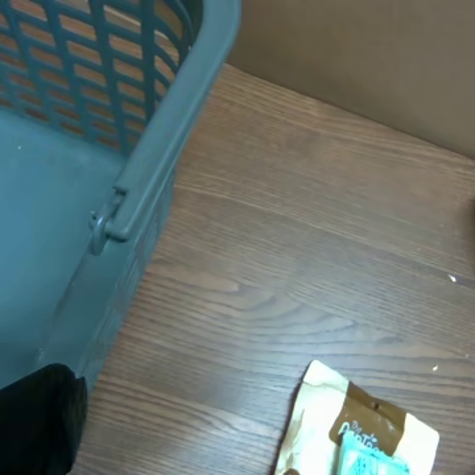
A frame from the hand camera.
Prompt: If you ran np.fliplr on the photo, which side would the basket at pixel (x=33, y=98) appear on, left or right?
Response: right

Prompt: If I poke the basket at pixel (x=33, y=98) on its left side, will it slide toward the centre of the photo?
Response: yes

